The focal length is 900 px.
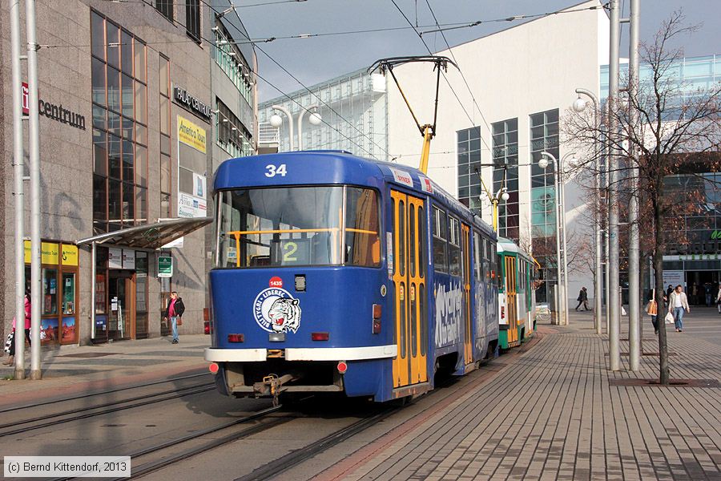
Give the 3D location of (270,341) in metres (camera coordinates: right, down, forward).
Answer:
(-1.01, 1.13, 10.05)

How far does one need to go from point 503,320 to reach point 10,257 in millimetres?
12673

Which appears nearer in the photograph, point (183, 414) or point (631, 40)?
point (183, 414)

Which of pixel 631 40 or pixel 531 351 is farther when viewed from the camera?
pixel 531 351

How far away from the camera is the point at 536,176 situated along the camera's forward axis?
224 feet

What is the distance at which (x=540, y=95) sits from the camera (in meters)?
67.2

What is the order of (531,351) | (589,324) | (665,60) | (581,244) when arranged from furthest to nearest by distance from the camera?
(581,244) → (589,324) → (531,351) → (665,60)

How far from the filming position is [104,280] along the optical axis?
29234mm

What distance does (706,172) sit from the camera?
54.8ft

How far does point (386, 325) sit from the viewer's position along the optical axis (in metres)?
10.5

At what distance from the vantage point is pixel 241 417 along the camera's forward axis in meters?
11.4

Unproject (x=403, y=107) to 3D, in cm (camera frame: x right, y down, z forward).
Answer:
(362, -1119, 7606)

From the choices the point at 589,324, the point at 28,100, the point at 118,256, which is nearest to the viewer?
the point at 28,100

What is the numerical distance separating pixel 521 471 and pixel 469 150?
65.7 metres

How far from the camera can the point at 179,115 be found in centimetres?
3556

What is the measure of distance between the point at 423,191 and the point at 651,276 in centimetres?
5575

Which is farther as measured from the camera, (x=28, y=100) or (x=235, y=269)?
(x=28, y=100)

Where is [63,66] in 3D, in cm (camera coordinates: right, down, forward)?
(-864, -505, 2623)

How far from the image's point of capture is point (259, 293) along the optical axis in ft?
33.3

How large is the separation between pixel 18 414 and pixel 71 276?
14.9 metres

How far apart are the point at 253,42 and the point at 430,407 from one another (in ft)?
46.7

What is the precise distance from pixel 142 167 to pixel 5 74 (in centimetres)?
929

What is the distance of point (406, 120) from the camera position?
250 ft
